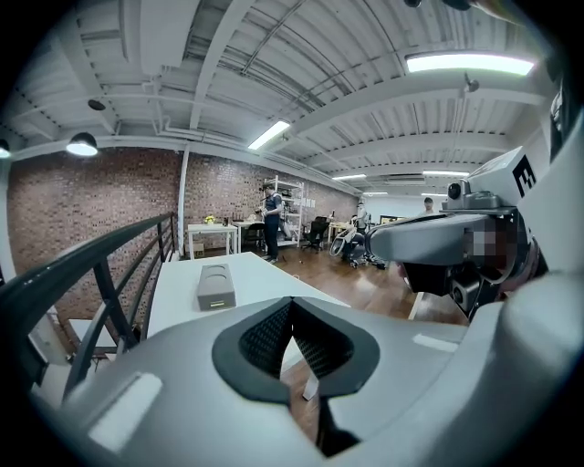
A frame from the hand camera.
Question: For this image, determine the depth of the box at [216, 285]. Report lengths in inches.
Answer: I'd say 16.6 in.

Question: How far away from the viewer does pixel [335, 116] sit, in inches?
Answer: About 69.0 in from the camera.

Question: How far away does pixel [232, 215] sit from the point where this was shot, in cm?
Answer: I'd say 341.7 cm.

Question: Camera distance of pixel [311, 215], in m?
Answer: I'd say 4.991 m.

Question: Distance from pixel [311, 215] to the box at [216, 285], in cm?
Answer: roughly 473.8 cm

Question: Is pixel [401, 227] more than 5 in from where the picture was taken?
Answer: Nope

